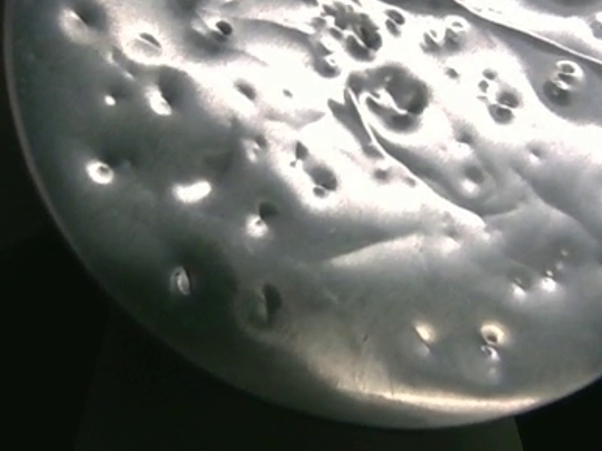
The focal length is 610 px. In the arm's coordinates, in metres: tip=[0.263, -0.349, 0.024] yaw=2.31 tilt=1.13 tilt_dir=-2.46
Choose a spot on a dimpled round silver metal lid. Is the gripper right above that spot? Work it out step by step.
Dimpled round silver metal lid: at (385, 112)
Spot straight below the gripper: (294, 216)
Offset right in the image ≈ 0.001 m
Offset up in the image ≈ -0.001 m
Image right, in the arm's axes = (cos(yaw), sin(yaw)) = (cos(2.31), sin(2.31)) = (-0.674, 0.739)
Image up, in the arm's axes = (-sin(yaw), cos(yaw)) = (-0.739, -0.674)
Move = offset right × image right + offset up × image up = 0.001 × (-0.674, 0.739) + (-0.001) × (-0.739, -0.674) = (0.000, 0.001) m
Goal = tip + move = (0.263, -0.349) + (0.000, 0.001) = (0.263, -0.348) m
Distance to move = √(0.000² + 0.001²) = 0.001 m
Lined up (within 0.02 m)? 0.001 < 0.02, so yes
